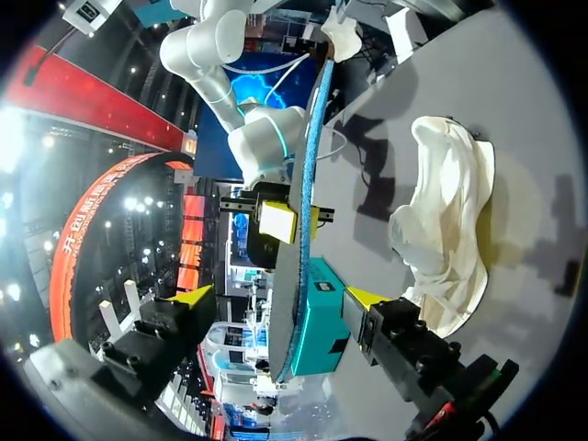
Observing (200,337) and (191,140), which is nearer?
(200,337)

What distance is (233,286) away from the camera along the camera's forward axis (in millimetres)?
6349

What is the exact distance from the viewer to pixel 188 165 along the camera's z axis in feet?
19.49

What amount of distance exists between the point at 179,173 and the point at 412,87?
729.5 cm

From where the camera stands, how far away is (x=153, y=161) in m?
4.55

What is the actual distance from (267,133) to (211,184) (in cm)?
654.5

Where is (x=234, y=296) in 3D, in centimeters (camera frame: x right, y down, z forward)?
(-180.2, 262.2, 615.4)

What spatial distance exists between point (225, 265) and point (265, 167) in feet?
21.84

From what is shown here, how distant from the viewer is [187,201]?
6205mm

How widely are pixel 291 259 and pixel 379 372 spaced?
0.41 meters

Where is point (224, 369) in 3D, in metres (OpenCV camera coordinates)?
(-1.911, 4.576, 4.405)

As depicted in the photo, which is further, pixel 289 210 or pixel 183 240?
pixel 183 240

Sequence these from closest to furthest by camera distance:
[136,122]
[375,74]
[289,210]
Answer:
[289,210], [375,74], [136,122]

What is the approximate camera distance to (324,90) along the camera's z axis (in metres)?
0.10

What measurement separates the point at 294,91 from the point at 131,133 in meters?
4.08

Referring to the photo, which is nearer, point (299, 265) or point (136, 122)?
point (299, 265)

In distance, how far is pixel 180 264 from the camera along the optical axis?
20.576 ft

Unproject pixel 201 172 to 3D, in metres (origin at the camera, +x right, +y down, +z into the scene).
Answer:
(-1.060, -0.589, 2.199)

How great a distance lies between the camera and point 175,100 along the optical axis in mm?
5238

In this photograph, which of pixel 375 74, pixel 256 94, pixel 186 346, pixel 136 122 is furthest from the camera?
pixel 136 122

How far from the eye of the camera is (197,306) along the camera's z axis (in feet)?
0.26

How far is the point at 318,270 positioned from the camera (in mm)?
652

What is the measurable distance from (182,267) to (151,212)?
237.2 centimetres
